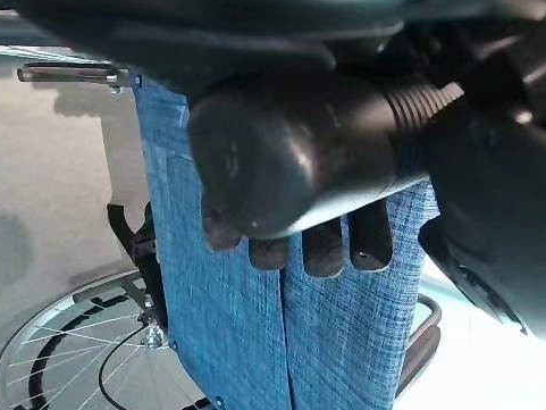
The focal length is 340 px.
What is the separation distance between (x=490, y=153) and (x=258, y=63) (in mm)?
45

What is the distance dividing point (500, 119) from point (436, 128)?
0.014 metres

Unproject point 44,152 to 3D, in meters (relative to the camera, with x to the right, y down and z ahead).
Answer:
(-0.453, -0.104, 0.729)

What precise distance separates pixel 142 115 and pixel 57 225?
600mm

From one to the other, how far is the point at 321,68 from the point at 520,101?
0.035 m

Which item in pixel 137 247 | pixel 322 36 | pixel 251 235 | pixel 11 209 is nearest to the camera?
pixel 322 36

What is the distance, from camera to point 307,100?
0.066 metres

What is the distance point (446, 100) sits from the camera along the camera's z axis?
0.250 ft

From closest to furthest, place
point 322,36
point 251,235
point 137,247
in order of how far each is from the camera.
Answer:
point 322,36
point 251,235
point 137,247

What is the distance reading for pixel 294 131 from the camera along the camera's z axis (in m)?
0.063

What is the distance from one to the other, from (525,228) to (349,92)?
0.139ft

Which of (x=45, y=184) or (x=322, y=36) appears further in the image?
(x=45, y=184)

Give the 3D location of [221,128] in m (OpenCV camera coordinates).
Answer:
(-0.010, -0.015, 0.071)

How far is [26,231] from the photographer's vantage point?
737 mm

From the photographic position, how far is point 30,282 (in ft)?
2.492

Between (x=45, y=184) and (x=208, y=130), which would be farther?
(x=45, y=184)

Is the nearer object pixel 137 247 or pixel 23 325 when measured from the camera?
pixel 137 247

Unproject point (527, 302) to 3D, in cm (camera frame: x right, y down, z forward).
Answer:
(5.0, 1.9, 6.4)

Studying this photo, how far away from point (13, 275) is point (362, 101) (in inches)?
34.51

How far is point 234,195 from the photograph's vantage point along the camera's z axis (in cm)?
7.4

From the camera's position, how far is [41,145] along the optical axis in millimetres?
724

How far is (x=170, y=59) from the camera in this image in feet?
0.203

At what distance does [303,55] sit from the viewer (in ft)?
0.205
